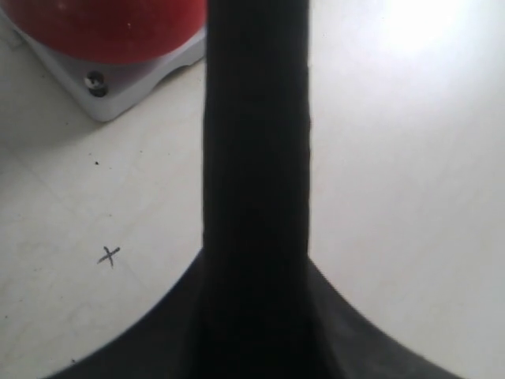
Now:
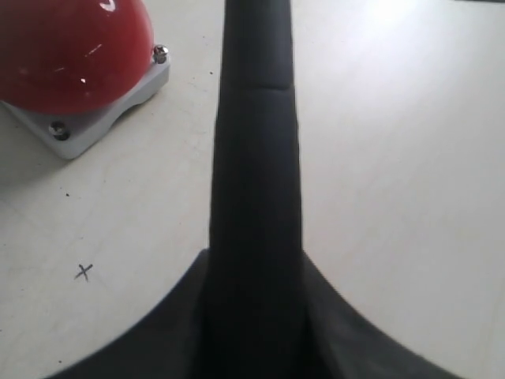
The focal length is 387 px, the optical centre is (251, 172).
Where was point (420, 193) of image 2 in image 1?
[496, 202]
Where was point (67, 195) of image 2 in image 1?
[96, 163]
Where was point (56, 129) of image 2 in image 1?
[93, 81]
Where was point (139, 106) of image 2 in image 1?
[186, 68]
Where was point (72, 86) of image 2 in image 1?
[115, 31]
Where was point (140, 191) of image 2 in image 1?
[180, 168]
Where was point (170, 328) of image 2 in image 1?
on the gripper
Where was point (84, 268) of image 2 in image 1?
[110, 252]
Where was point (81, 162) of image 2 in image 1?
[116, 126]
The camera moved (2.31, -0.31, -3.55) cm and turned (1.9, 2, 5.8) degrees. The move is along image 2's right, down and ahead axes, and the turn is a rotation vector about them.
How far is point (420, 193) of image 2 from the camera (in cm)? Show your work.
In image 1: (496, 202)
Lens distortion: small
Corrected for the turn = (496, 202) rotated by (-1.9, -2, -5.8) degrees = (480, 190)
Shift in x = 480 - 420 = 60 px
Pixels from centre = 480 - 251 = 229 px
Depth = (focal length × move right - pixels from centre × move ahead) / shift = (387 × 2.31 - 229 × (-3.55)) / 60 = (893.97 - (-812.95)) / 60 = 1706.92 / 60 = 28.4 cm
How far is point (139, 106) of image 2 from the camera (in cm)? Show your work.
In image 1: (186, 68)
Lens distortion: small
Corrected for the turn = (186, 68) rotated by (-1.9, -2, -5.8) degrees = (163, 89)
Shift in x = 163 - 139 = 24 px
Pixels from centre = 163 - 251 = -88 px
Depth = (focal length × move right - pixels from centre × move ahead) / shift = (387 × 2.31 - (-88) × (-3.55)) / 24 = (893.97 - 312.4) / 24 = 581.57 / 24 = 24.2 cm
